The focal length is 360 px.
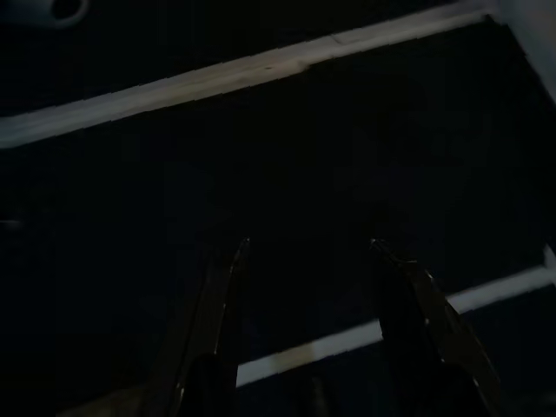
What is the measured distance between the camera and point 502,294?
23.08 inches

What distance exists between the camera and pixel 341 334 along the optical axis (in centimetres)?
56.0

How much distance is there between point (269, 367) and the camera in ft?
1.780

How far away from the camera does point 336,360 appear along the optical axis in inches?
21.73

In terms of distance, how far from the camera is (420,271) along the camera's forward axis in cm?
8.5

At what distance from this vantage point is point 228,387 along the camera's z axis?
0.077 meters

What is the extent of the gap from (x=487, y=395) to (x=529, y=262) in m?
0.673

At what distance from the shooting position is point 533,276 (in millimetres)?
600

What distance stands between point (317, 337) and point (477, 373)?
0.522 metres

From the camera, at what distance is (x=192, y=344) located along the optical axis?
0.224ft

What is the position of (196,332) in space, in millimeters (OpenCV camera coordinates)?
(-17, 25, 70)

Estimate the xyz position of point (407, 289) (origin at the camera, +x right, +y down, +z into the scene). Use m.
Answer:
(0.030, 0.019, 0.083)

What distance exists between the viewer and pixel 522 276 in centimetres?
59.9

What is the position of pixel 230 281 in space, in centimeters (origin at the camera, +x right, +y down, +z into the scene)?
(-1.2, 1.7, 8.2)
